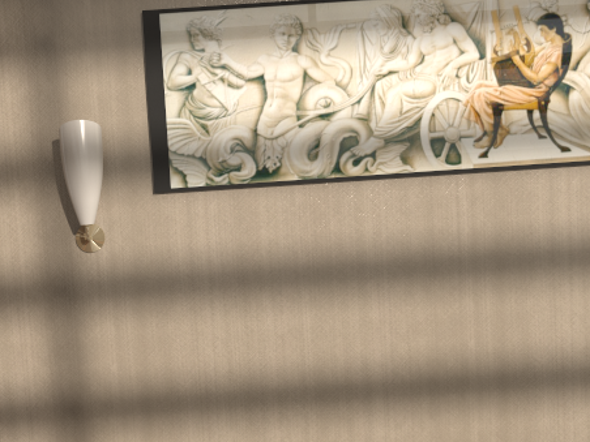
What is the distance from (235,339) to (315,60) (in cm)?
79

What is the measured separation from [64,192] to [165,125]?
1.08ft

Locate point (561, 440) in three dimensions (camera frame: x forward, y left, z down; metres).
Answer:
(3.32, -0.75, 0.62)

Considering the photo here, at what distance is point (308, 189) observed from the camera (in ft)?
10.6

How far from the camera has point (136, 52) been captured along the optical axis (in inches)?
124

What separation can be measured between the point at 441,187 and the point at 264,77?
1.88 feet

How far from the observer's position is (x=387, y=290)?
3.25m

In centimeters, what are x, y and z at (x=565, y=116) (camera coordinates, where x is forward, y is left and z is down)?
(328, -73, -28)

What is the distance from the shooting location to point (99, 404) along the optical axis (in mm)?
3167

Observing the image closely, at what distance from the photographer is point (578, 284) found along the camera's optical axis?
3.31 meters

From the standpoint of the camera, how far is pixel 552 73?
10.7 ft

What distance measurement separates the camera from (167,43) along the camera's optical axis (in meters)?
3.15

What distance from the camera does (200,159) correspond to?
3167 millimetres

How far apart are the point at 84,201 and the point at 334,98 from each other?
0.74 meters

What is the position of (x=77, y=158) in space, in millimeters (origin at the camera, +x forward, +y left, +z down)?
(2994, 565, -164)

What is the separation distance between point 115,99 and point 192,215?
1.24ft

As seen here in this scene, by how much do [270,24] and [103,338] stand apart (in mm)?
968

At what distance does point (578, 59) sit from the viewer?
129 inches
